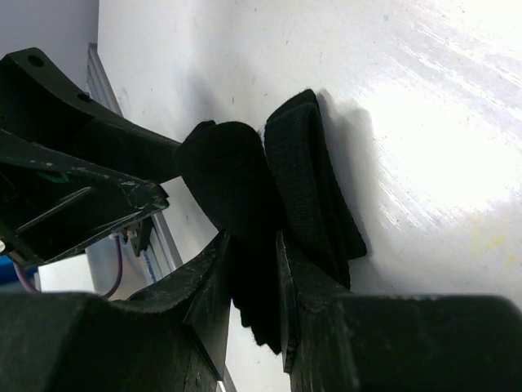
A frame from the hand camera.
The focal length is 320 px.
> How far does the sock near (x=321, y=224) sit to either side of the jaws?
Options: left by 25 mm | right by 25 mm
right by 25 mm
